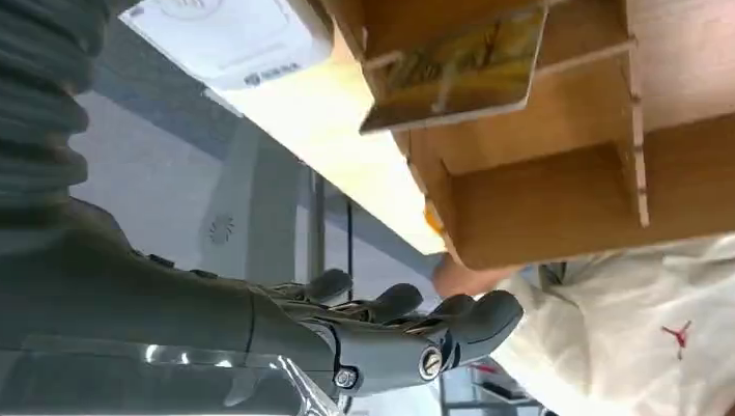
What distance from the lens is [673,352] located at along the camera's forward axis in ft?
2.06

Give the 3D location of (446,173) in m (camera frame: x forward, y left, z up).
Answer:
(0.260, -0.046, 0.020)

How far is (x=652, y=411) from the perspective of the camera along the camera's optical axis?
0.61 metres

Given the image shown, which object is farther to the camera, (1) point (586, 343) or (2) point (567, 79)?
(1) point (586, 343)

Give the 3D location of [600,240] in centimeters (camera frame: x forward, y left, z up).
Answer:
(21.8, -11.6, -1.6)

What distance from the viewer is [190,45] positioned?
23.0 cm

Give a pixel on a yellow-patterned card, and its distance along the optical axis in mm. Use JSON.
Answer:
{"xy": [457, 71], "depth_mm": 142}

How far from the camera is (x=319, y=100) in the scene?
31.9cm

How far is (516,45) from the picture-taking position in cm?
13.8

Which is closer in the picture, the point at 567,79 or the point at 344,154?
the point at 567,79

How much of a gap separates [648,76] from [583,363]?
557 millimetres

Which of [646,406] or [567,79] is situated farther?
[646,406]

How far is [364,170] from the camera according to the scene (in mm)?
425

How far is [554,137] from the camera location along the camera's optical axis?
0.23m

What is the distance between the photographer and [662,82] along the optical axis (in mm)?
204

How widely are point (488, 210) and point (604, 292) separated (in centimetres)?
53.0

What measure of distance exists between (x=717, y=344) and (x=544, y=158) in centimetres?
61.0

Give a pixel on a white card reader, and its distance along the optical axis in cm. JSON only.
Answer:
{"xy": [229, 25], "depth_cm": 22.0}

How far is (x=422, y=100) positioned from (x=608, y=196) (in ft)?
0.46
